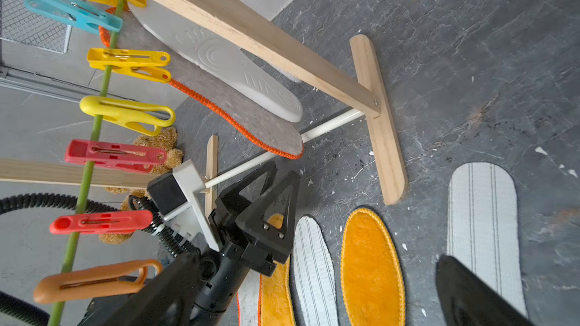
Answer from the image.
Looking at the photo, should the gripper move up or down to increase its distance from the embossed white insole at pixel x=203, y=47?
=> down
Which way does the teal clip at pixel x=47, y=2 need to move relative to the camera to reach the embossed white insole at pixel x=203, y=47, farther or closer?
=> farther
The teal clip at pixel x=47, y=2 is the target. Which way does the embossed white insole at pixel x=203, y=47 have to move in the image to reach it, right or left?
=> left
